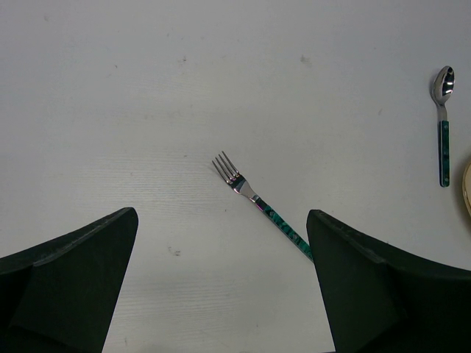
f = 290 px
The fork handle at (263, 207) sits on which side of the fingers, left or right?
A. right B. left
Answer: A.
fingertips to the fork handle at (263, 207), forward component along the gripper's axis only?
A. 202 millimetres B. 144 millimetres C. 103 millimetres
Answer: B.
